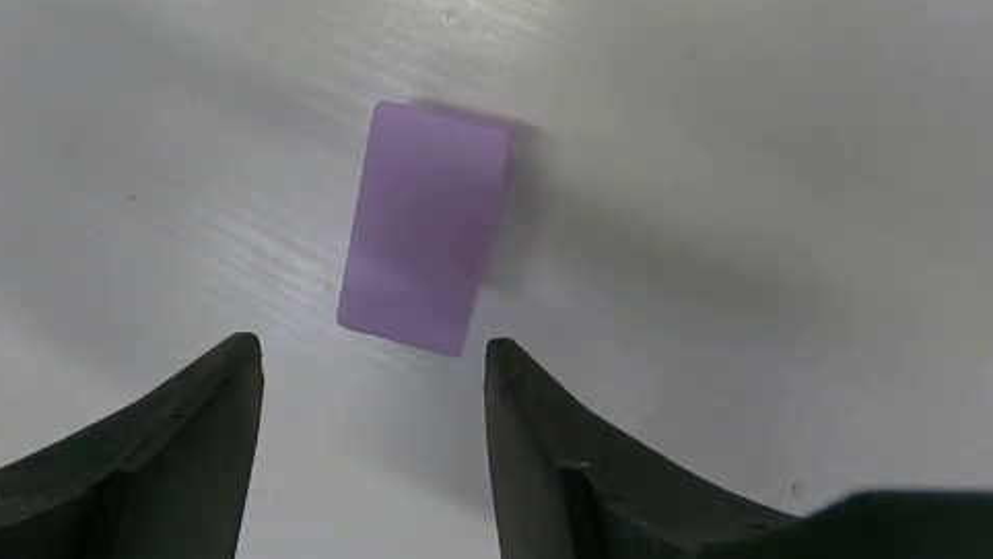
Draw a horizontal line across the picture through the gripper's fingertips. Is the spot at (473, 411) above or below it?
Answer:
below
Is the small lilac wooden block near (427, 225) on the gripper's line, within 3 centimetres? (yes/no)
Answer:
yes
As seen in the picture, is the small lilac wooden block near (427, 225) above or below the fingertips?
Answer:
above
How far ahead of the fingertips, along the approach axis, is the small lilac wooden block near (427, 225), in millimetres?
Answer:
35 millimetres
